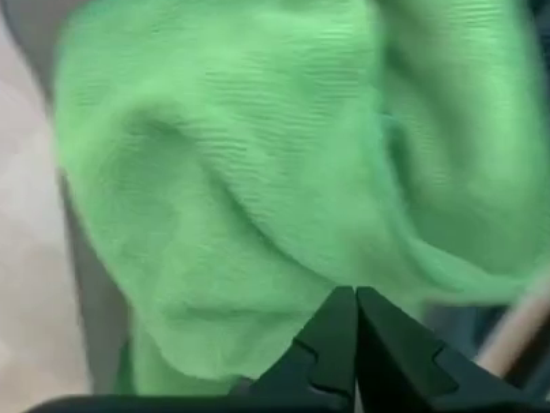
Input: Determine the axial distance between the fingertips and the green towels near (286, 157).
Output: 3.0 cm
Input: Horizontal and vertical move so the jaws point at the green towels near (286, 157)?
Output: left by 1.9 cm, up by 3.0 cm
